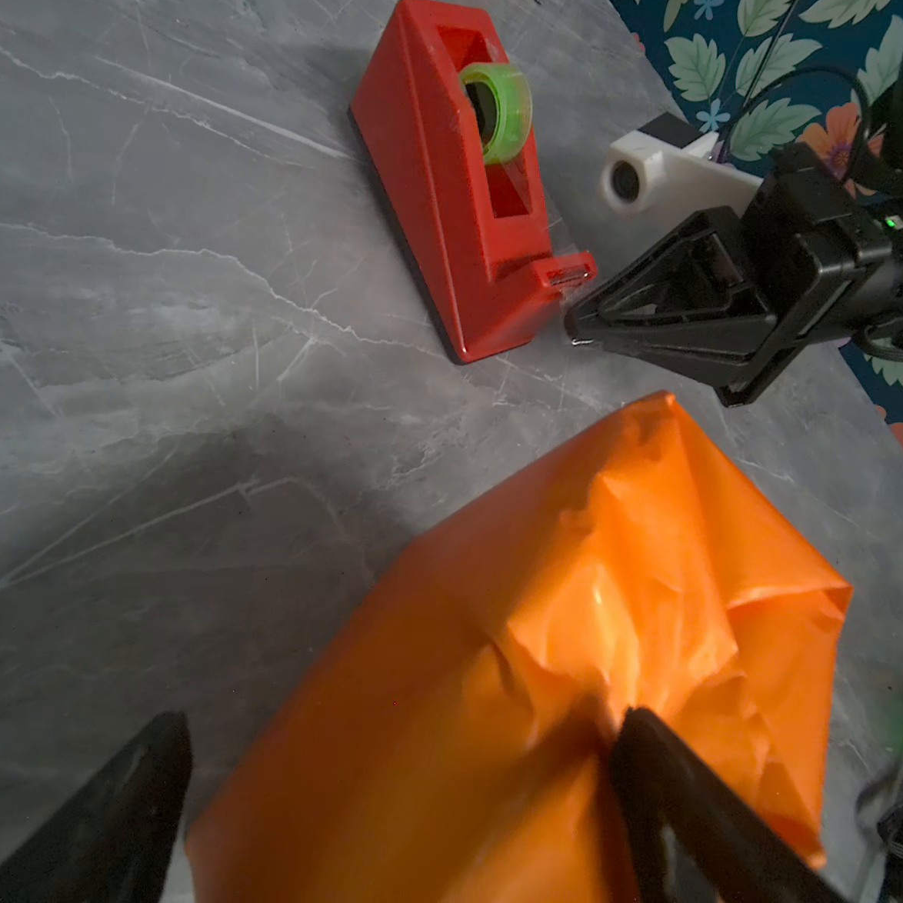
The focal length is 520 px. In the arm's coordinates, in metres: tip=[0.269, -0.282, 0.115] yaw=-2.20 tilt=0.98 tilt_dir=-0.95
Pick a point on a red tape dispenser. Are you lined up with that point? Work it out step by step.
Red tape dispenser: at (444, 109)
Spot straight below the gripper: (413, 734)
Gap right in the picture ~ 0.033 m
Gap up in the picture ~ 0.235 m
Picture right, in the arm's axes = (cos(yaw), sin(yaw)) = (cos(-2.20), sin(-2.20)) = (-0.589, -0.808)
Picture up, in the arm's axes = (-sin(yaw), cos(yaw)) = (0.808, -0.589)
Move = gap right * picture right + gap up * picture up = 0.033 * (-0.589, -0.808) + 0.235 * (0.808, -0.589) = (0.170, -0.165) m
Goal = tip + move = (0.269, -0.282) + (0.170, -0.165) = (0.439, -0.447) m
Distance to move = sqrt(0.170**2 + (-0.165)**2) = 0.237 m
Lined up (within 0.02 m)? 0.237 >= 0.02, so no
